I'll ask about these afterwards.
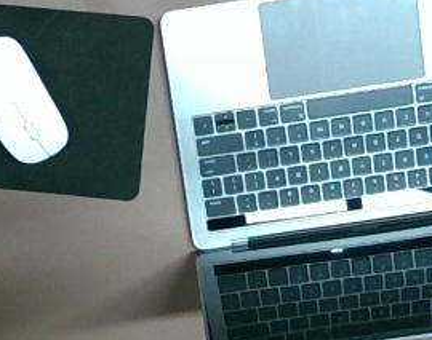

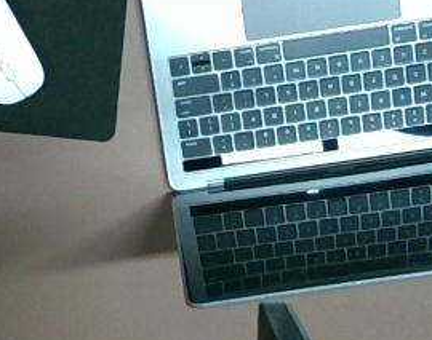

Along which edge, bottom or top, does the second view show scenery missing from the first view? Bottom
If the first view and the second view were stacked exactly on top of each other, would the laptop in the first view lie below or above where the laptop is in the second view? Below
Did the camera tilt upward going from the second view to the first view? Yes
